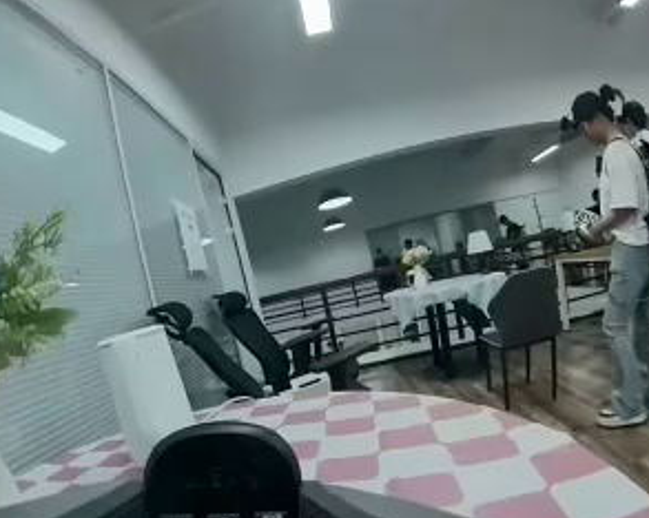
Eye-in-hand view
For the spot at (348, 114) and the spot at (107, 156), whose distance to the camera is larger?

spot at (348, 114)

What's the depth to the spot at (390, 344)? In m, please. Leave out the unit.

3.56

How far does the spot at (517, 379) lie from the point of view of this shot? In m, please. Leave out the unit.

2.25

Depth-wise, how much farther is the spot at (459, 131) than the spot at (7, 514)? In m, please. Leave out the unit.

3.46

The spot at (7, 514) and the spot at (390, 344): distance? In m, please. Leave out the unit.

3.70

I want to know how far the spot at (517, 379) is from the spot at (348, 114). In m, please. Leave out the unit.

2.82

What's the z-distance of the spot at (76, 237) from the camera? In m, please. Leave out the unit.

0.94

